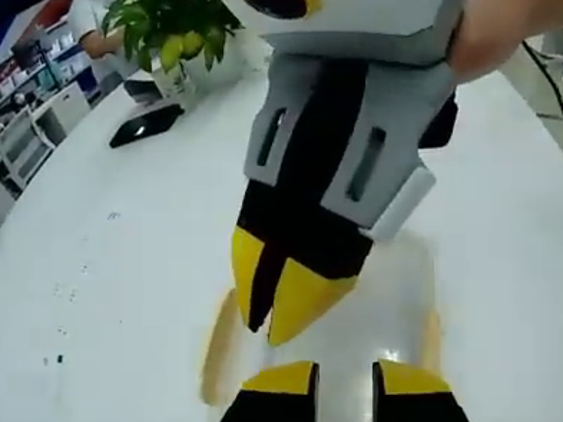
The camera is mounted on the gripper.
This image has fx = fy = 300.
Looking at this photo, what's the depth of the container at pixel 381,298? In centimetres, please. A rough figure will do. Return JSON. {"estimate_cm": 21}
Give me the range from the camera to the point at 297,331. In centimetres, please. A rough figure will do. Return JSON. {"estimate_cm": 12}
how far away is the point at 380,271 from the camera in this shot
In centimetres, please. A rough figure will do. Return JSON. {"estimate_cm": 23}
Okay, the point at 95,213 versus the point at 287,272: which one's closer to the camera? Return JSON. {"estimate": "point at 287,272"}
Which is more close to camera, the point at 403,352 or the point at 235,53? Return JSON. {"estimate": "point at 403,352"}
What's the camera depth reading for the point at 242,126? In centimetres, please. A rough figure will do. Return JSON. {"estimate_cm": 45}
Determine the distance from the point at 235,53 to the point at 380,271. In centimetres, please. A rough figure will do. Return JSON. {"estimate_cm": 50}
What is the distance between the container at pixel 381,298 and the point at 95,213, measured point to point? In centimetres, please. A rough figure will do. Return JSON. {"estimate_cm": 42}
